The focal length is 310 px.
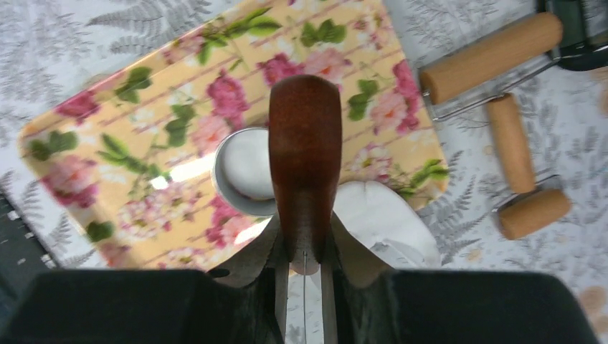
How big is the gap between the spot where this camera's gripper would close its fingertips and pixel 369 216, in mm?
134

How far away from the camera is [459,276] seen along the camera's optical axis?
0.109 feet

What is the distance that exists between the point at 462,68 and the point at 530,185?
12.7 centimetres

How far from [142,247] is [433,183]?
268mm

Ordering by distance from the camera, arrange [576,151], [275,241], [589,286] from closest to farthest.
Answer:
[275,241] → [576,151] → [589,286]

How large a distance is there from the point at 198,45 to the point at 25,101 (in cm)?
14.2

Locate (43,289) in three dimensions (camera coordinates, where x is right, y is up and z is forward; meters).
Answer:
(-0.028, -0.012, 0.033)

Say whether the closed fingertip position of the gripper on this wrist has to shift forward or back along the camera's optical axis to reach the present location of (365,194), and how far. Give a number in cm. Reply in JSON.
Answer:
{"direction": "forward", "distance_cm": 12.0}

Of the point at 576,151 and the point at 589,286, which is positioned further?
the point at 589,286

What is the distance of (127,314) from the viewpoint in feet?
0.102

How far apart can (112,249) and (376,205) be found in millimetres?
234

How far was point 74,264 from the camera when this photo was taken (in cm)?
27.6

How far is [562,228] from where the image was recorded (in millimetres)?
317

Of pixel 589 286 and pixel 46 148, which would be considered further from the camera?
pixel 589 286

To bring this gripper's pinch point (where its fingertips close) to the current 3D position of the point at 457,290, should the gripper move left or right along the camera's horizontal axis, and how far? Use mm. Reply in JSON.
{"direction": "right", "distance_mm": 17}

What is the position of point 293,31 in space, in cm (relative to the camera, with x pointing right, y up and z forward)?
(-1.0, 11.2, 24.0)

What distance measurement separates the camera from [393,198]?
0.882 ft

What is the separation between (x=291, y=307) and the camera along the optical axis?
310 millimetres

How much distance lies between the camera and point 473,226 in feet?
1.004

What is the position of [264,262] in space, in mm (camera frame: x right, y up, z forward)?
(-11, -23, 82)

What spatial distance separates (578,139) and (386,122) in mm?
195

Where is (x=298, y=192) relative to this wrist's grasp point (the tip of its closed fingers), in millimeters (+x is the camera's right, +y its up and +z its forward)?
(-1, 15, -85)

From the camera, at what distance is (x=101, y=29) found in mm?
230

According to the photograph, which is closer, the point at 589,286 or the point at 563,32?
the point at 563,32

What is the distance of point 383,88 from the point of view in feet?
0.841

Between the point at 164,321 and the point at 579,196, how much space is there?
0.402 meters

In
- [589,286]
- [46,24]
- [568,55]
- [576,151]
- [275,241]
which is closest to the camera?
[275,241]
